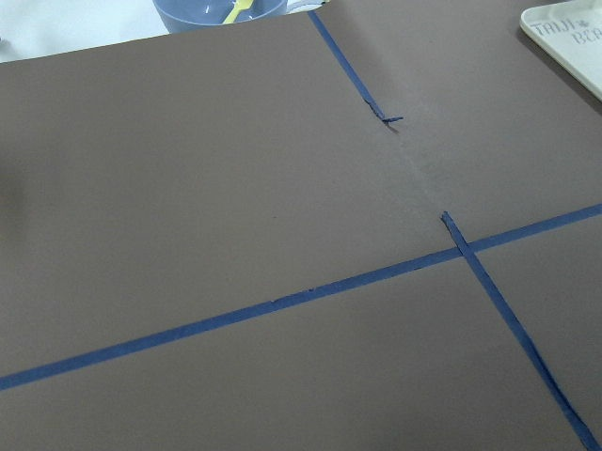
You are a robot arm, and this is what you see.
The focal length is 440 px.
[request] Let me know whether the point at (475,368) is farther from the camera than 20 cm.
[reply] yes
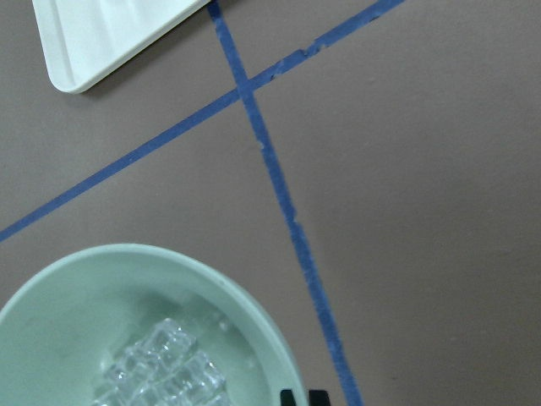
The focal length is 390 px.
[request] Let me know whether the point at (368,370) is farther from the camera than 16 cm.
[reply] yes
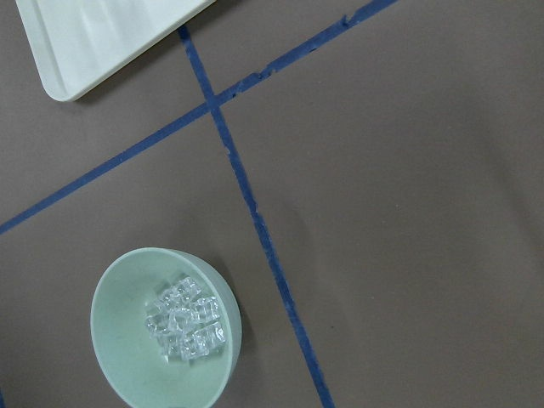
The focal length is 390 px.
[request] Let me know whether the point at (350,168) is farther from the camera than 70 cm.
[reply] no
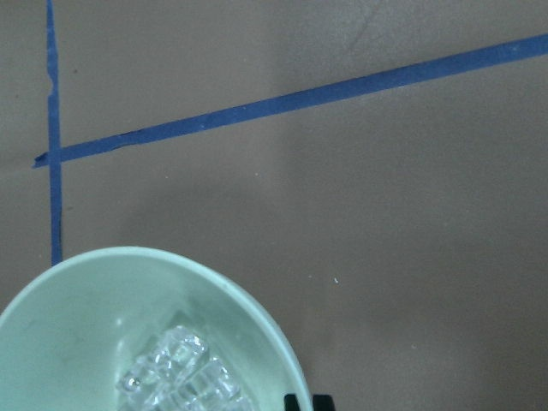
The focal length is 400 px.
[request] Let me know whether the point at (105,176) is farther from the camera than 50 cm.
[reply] no
